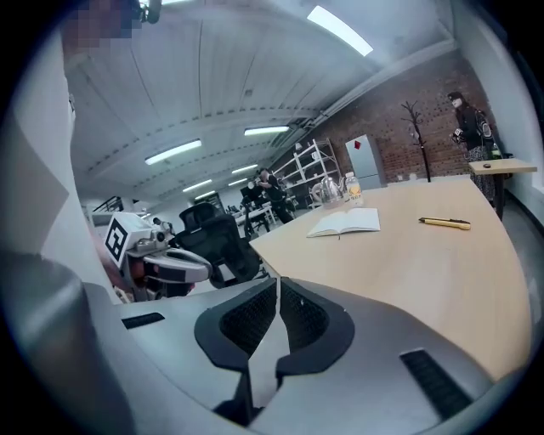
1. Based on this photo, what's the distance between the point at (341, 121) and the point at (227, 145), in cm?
Approximately 314.0 centimeters.
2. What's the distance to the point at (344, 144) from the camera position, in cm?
Approximately 285.7 centimeters.
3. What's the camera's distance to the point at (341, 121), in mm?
Approximately 2618 millimeters.
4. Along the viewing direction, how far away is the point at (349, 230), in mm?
Approximately 401 millimeters.
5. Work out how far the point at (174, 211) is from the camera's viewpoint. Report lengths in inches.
Approximately 156.1 inches.
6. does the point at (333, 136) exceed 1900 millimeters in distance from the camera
Yes.
